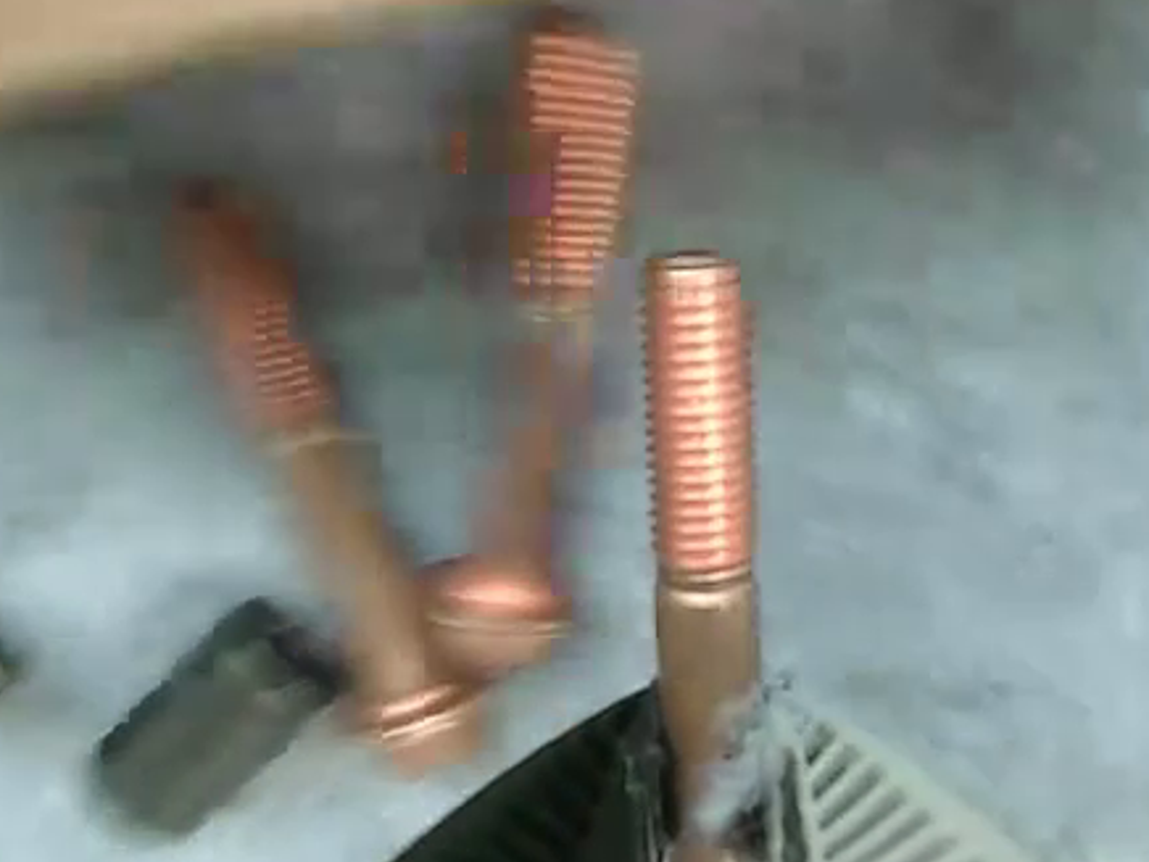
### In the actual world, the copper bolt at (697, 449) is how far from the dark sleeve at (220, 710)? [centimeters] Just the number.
8

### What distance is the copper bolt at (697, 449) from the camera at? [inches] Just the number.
4

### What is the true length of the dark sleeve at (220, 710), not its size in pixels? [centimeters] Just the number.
3

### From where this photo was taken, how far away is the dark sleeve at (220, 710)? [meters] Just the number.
0.15

